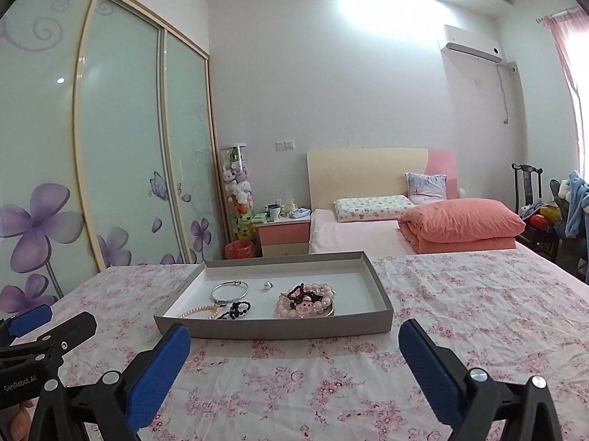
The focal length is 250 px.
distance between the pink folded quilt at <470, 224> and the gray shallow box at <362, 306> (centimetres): 108.1
